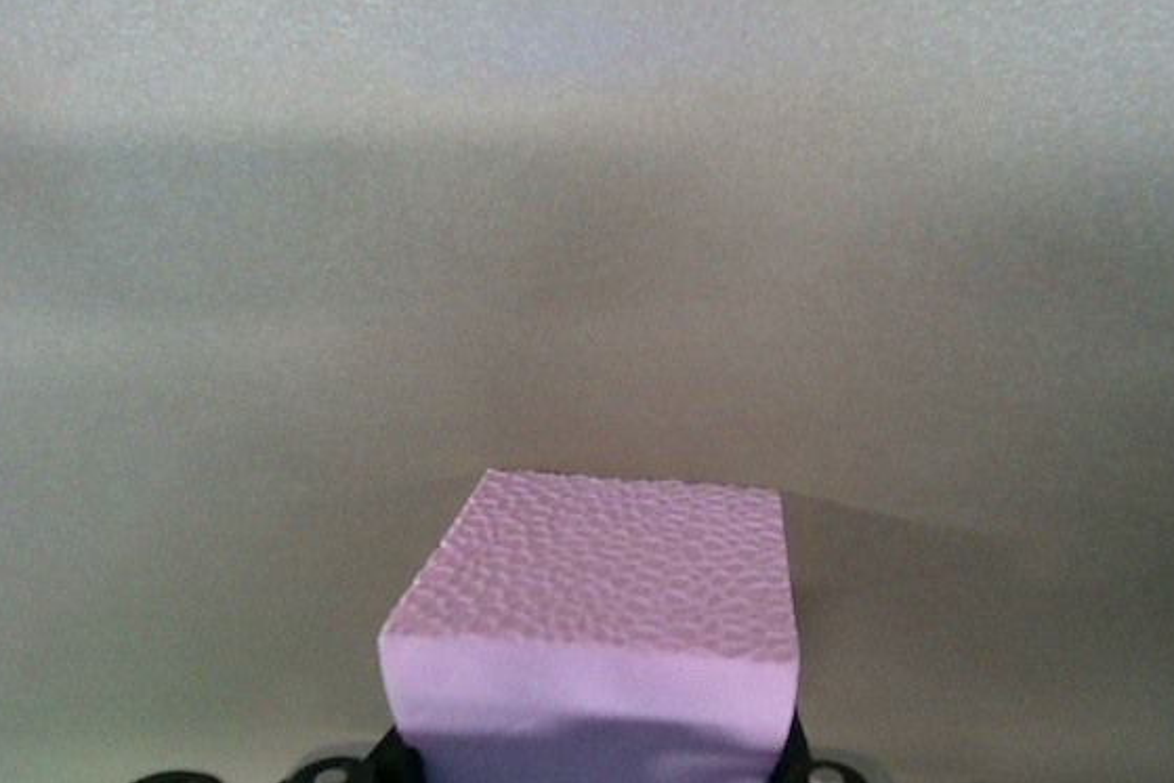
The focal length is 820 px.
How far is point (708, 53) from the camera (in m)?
0.131
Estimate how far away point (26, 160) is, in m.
0.148
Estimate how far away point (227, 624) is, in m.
0.188
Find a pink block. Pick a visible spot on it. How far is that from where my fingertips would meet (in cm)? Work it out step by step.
Where the fingertips would meet: at (610, 730), depth ~ 16.4 cm
Pink block: at (593, 655), depth ~ 11.2 cm
Forward = object depth - fingertip depth = 11.2 - 16.4 = -5.2 cm
Right of the fingertips ~ 0.1 cm
Down from the fingertips ~ -3.0 cm
Straight-line distance = sqrt(forward**2 + right**2 + down**2) = sqrt((-5.2)**2 + 0.1**2 + (-3.0)**2) = 6.0 cm
